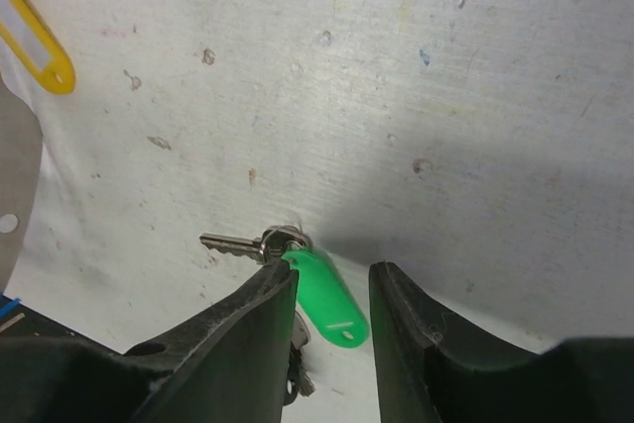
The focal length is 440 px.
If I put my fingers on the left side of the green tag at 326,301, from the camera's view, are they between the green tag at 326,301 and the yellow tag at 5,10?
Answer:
yes
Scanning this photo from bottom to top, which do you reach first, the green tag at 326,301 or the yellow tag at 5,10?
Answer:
the green tag
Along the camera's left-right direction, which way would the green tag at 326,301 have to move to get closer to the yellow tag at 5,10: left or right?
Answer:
left
